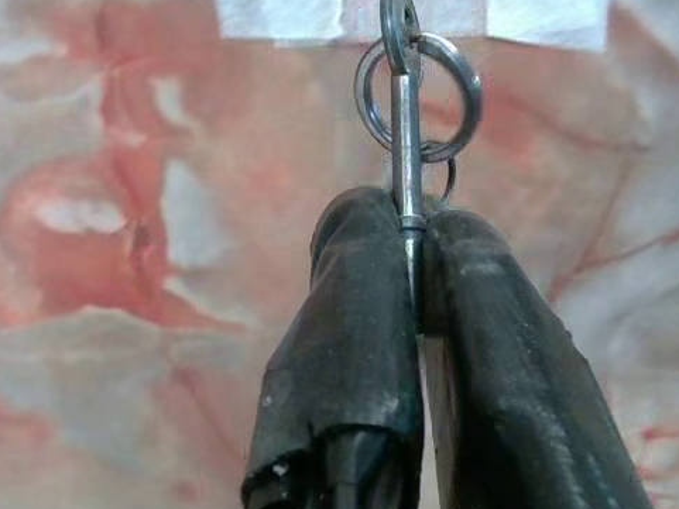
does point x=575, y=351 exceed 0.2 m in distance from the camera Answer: no
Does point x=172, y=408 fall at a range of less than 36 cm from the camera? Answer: yes
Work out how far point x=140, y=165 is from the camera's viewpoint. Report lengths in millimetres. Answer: 164 mm
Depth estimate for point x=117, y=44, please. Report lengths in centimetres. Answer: 15.0 cm
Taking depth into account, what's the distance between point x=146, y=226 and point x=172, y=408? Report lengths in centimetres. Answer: 6.8 cm
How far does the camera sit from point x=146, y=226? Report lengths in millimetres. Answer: 172 mm
